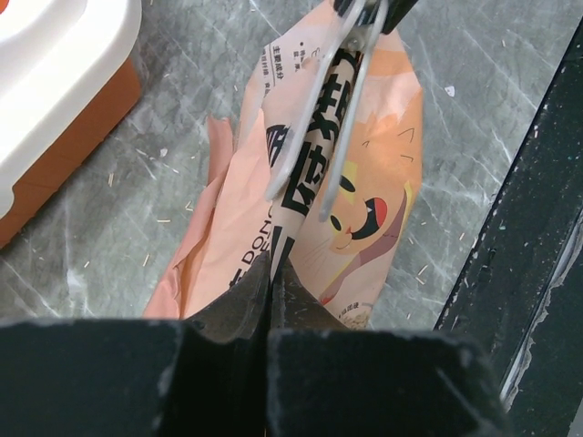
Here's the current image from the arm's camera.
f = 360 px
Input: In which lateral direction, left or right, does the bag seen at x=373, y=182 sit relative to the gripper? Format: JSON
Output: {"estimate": "right"}
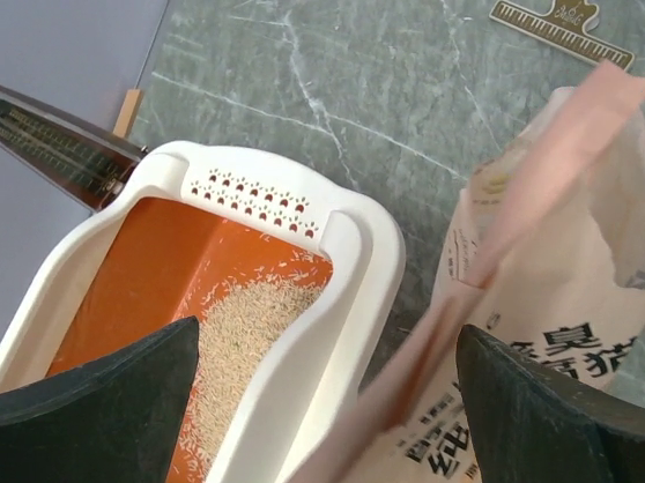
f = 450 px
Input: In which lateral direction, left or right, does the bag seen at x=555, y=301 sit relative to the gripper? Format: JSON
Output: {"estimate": "right"}
